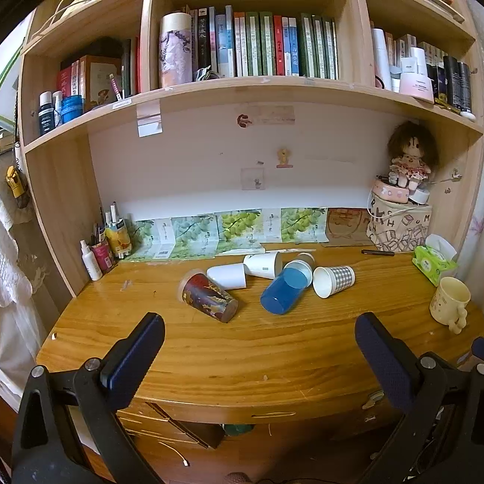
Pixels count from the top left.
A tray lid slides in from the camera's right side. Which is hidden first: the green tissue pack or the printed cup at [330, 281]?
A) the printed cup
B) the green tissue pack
B
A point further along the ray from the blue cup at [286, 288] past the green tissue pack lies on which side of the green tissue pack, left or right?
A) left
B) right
B
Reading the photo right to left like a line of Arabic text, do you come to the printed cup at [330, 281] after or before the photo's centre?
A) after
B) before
B
